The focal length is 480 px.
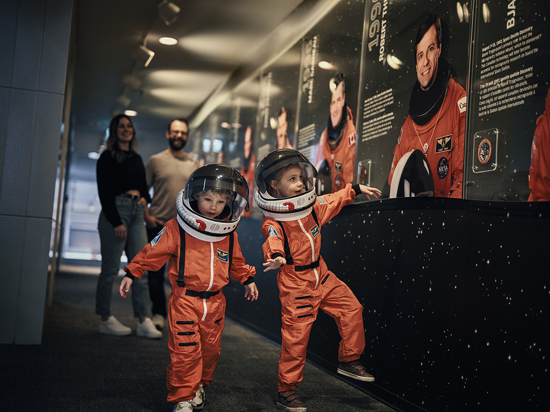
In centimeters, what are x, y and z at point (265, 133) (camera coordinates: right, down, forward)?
(-9, -68, 452)

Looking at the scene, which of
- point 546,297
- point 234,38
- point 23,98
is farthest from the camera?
point 234,38

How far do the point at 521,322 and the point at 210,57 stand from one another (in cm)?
444

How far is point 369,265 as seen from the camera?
2636 millimetres

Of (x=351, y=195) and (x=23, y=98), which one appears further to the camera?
(x=23, y=98)

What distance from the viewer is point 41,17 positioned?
10.3 feet

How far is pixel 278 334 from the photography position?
3635mm

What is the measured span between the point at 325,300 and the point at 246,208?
2.02 feet

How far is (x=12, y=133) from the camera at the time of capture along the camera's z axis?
10.0 ft

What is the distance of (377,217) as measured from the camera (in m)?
2.59

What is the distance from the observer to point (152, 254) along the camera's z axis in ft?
6.92

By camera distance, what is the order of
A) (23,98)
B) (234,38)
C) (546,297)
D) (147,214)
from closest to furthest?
(546,297)
(23,98)
(147,214)
(234,38)

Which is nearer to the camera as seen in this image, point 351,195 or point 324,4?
point 351,195

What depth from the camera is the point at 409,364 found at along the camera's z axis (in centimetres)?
221

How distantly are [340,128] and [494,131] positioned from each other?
1357 mm

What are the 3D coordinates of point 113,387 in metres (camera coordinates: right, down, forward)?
(-0.76, 0.85, 2.26)

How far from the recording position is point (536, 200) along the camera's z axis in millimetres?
1625

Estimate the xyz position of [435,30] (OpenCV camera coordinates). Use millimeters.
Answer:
(727, -801, 2193)

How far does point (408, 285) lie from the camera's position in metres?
2.28

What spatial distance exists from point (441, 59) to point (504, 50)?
1.24 ft

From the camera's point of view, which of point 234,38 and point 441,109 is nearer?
point 441,109

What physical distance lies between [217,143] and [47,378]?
4.33 meters

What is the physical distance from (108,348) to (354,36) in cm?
250
